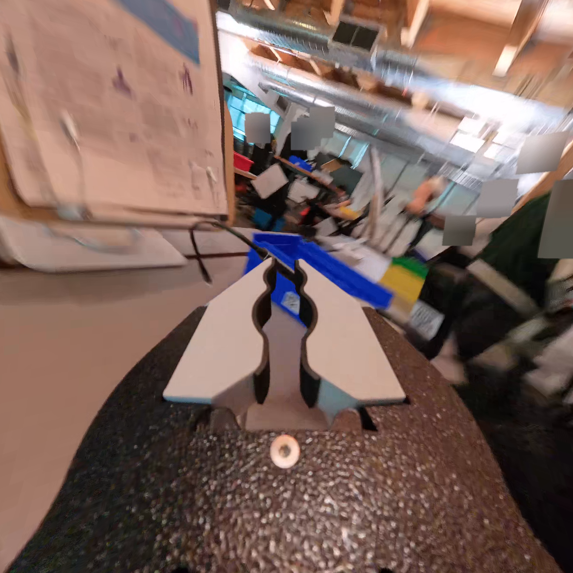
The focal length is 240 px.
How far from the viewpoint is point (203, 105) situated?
387mm

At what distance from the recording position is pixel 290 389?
0.313 m

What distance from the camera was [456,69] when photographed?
2.793 metres

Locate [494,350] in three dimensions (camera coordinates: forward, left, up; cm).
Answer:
(101.6, -87.8, -27.2)

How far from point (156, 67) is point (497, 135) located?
588.9 centimetres

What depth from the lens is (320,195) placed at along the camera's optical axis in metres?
4.204

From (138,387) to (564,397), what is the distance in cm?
140.1

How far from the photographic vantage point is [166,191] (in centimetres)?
34.2

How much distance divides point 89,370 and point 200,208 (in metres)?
0.272

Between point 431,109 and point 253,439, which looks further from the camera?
point 431,109

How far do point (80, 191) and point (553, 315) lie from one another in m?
1.633

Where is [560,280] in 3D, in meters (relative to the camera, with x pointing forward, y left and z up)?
(1.102, -1.254, 0.025)

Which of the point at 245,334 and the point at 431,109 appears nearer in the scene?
the point at 245,334

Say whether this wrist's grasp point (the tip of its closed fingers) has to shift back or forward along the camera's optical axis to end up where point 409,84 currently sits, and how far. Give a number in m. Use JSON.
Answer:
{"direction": "forward", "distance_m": 3.029}

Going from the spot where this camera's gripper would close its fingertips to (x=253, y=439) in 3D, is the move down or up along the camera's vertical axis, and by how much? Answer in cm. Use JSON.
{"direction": "down", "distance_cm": 4.7}

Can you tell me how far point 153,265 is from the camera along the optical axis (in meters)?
0.410

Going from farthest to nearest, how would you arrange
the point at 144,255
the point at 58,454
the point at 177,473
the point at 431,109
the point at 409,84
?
the point at 431,109 > the point at 409,84 > the point at 144,255 > the point at 58,454 > the point at 177,473

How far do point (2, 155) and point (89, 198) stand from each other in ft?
0.211

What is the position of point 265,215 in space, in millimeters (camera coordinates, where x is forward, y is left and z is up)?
(3818, 339, 1126)

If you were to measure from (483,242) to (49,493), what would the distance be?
202.6cm

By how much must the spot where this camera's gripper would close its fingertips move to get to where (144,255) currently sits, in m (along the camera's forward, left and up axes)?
(0.272, 0.250, 0.041)

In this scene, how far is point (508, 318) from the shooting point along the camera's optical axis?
1.069m

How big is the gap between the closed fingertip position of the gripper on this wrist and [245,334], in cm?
7.7

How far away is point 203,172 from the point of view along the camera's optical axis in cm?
40.3

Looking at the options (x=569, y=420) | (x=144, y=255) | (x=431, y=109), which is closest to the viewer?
(x=144, y=255)

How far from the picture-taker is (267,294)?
103mm
